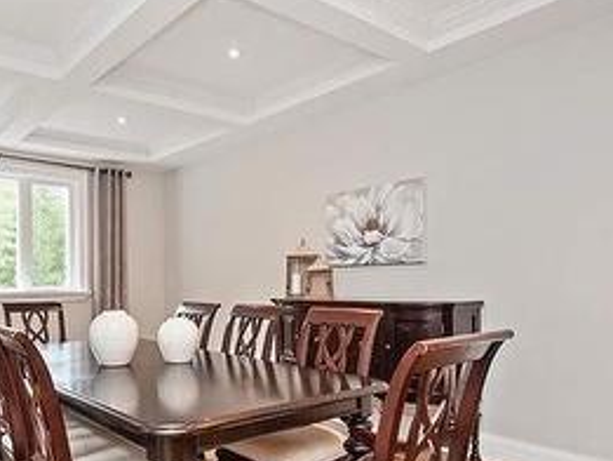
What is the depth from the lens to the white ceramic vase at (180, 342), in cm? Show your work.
Edge pixels: (178, 315), (178, 364)
Physical size across the line of sight ≈ 22.1 cm
Size in pixels = 364 - 315 = 49 px
Focal length ≈ 560 px
Depth = focal length × physical size / size in pixels = 560 × 22.1 / 49 = 252.6 cm
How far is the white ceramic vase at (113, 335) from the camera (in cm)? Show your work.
Edge pixels: (114, 309), (114, 367)
Physical size across the line of sight ≈ 25.9 cm
Size in pixels = 367 - 309 = 58 px
Depth = focal length × physical size / size in pixels = 560 × 25.9 / 58 = 250.1 cm
